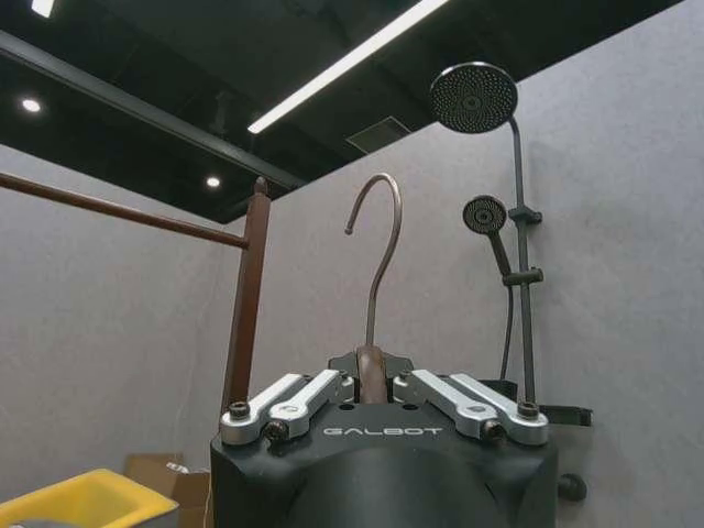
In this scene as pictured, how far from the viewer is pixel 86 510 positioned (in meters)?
1.74

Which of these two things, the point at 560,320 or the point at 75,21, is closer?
the point at 560,320

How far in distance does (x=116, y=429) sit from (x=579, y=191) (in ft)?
7.76

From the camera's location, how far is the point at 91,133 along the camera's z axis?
5.19m

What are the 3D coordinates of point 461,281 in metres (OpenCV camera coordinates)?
(0.382, 0.049, 1.420)

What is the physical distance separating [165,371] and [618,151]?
94.20 inches

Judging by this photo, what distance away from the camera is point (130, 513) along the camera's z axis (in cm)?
150.7

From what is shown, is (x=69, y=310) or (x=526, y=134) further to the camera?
(x=69, y=310)

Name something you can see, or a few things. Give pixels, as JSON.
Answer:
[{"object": "hanger", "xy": [374, 276]}]

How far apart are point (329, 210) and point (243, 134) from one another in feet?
11.12

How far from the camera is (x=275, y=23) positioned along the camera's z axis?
10.523ft

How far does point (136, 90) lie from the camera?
4583 mm

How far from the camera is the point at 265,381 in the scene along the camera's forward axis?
2052mm

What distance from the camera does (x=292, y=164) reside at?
5.37 meters

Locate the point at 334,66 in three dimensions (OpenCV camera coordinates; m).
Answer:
(-0.086, -1.599, 3.428)

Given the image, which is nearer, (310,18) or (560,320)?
(560,320)

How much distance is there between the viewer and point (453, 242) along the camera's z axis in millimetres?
1484

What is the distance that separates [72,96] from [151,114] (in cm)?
130.5
